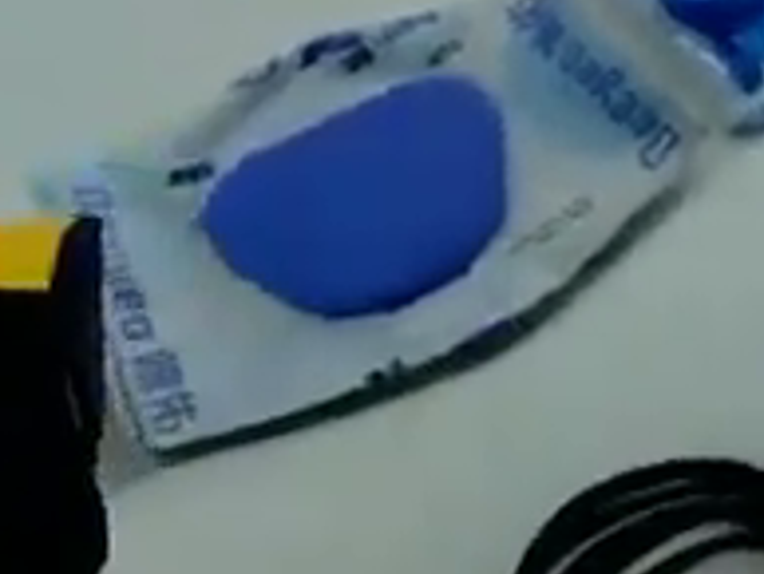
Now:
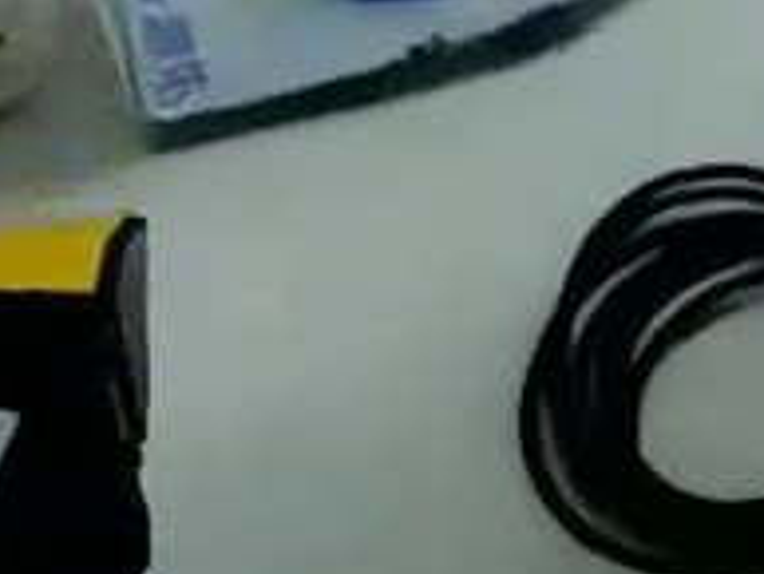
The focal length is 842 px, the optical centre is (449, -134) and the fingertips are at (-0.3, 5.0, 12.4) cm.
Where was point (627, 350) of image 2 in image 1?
out of view
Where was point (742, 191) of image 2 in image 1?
[688, 489]
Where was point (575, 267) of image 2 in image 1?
[525, 563]
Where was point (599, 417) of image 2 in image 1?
out of view
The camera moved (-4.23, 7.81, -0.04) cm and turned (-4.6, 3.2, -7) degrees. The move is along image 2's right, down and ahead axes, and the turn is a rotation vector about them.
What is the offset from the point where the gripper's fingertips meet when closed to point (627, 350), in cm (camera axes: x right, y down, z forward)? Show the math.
In image 1: out of view, so can't triangulate
Depth ≈ 17.6 cm
Right of the camera ≈ 4.3 cm
Down from the camera ≈ 11.7 cm
Offset = (right, down, depth) - fingertips = (4.3, 11.7, 17.6) - (-0.3, 5.0, 12.4) = (4.6, 6.7, 5.2) cm
Between the fingers? no
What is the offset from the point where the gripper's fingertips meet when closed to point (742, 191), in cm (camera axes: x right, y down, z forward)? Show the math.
In image 1: (688, 489)
Lens distortion: too large to triangulate
Depth ≈ 20.3 cm
Right of the camera ≈ 7.8 cm
Down from the camera ≈ 8.7 cm
Offset = (right, down, depth) - fingertips = (7.8, 8.7, 20.3) - (-0.3, 5.0, 12.4) = (8.1, 3.7, 7.9) cm
Between the fingers? no
